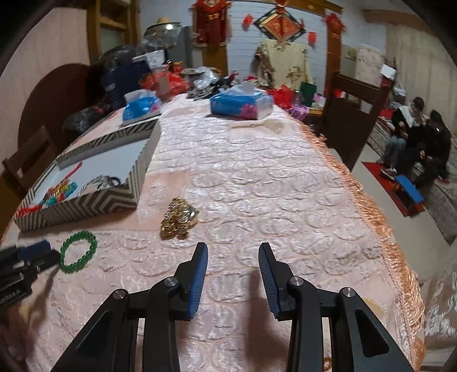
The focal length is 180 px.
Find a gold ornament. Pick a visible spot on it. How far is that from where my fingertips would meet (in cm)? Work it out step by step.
Where the fingertips would meet: pixel (231, 251), depth ≈ 12.9 cm
Gold ornament: pixel (180, 216), depth ≈ 16.0 cm
Forward = object depth - fingertip depth = 16.0 - 12.9 = 3.1 cm
Right of the fingertips ≈ -4.8 cm
Down from the fingertips ≈ -2.4 cm
Distance = sqrt(forward^2 + right^2 + down^2) = sqrt(3.1^2 + (-4.8)^2 + (-2.4)^2) = 6.2 cm
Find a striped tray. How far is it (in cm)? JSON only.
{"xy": [122, 197], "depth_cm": 16.8}
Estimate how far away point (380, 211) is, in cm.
15.9
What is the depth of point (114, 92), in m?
0.658
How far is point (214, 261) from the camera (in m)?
0.138
